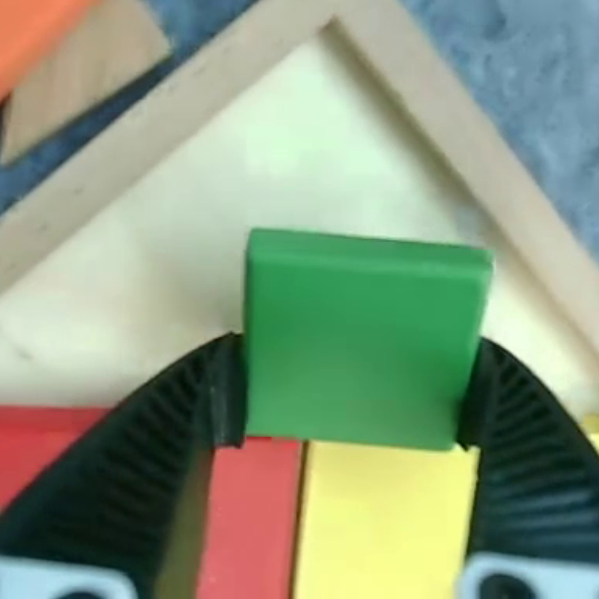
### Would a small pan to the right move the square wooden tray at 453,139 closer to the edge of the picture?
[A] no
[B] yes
A

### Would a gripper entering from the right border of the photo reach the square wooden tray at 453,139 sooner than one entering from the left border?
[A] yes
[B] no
A

